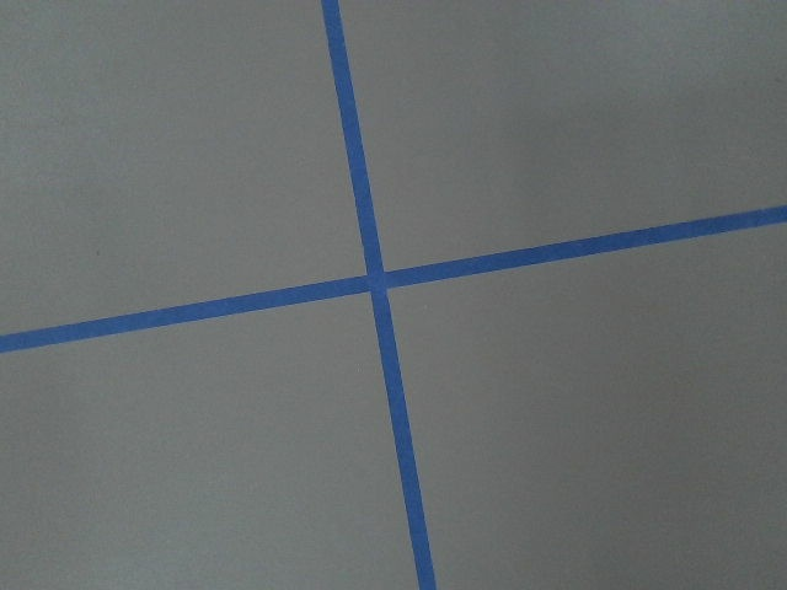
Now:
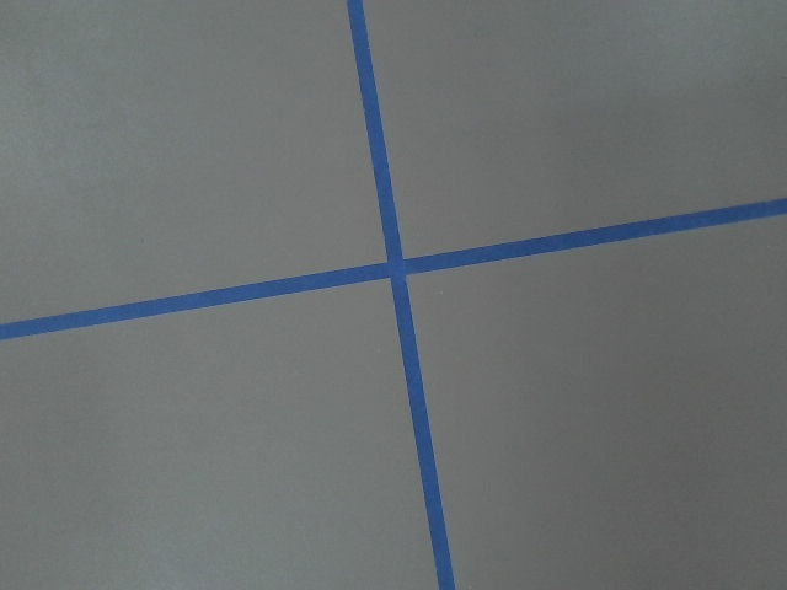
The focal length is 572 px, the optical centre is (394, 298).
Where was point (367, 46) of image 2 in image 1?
[343, 41]
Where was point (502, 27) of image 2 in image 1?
[487, 23]
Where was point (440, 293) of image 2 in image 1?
[424, 307]
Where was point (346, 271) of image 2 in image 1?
[322, 284]
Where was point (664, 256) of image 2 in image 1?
[658, 267]
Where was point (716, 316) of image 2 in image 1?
[710, 329]
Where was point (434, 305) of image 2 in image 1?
[418, 320]
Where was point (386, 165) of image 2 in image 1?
[365, 170]
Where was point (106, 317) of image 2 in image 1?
[59, 337]
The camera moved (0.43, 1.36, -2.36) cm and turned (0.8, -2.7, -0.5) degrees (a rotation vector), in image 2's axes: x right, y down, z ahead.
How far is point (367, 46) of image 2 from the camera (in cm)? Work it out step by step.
Same point in image 1: (343, 41)
Lens distortion: small
Without the rotation = (343, 41) rotated by (-0.8, 2.7, 0.5) degrees = (372, 51)
Parallax in x = 372 - 367 = 5 px, too small to triangulate
Depth: about 35.9 cm
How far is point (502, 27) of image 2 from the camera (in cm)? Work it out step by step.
Same point in image 1: (487, 23)
Lens distortion: small
Without the rotation = (487, 23) rotated by (-0.8, 2.7, 0.5) degrees = (517, 31)
Parallax in x = 517 - 502 = 15 px
Pixels from centre = 517 - 394 = 123 px
Depth = (focal length * move right - pixels from centre * move ahead) / parallax = (572 * 0.43 - 123 * (-2.36)) / 15 = (245.96 - (-290.28)) / 15 = 536.24 / 15 = 35.7 cm
